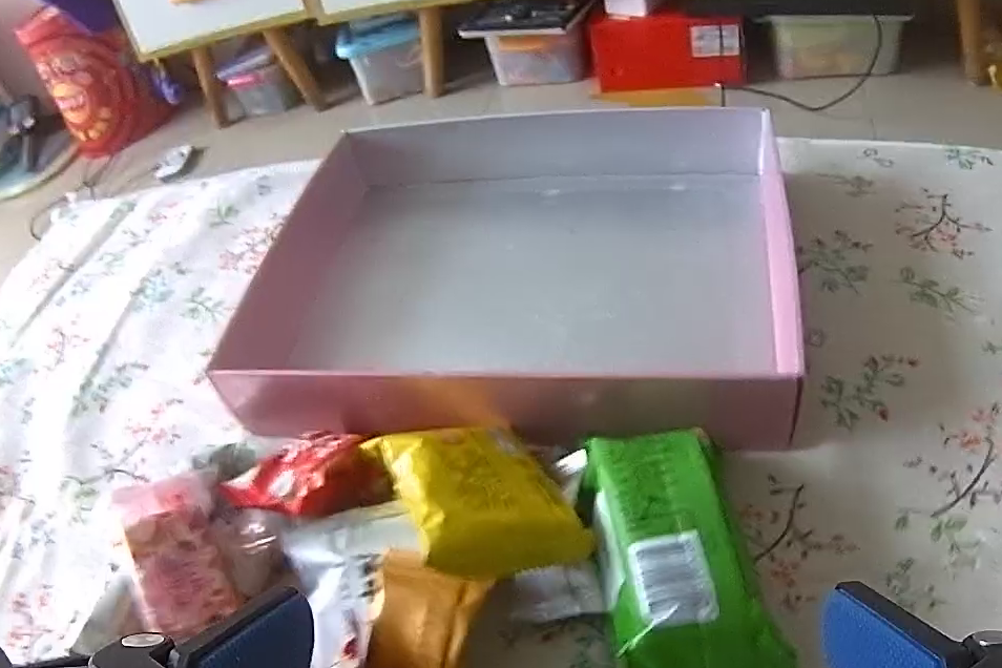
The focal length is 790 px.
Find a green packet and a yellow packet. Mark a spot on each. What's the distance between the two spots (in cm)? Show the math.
Green packet: at (700, 642), depth ≈ 22.2 cm
Yellow packet: at (489, 514), depth ≈ 24.6 cm
Offset across the image ≈ 7.3 cm
Depth offset = 24.6 − 22.2 = 2.4 cm
Distance = √(offset across the image² + depth offset²) = √(7.3² + 2.4²) = 7.7 cm
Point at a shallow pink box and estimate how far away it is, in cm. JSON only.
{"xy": [554, 277], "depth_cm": 38.9}
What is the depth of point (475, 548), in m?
0.240
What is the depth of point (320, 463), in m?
0.289
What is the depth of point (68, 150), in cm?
139.4
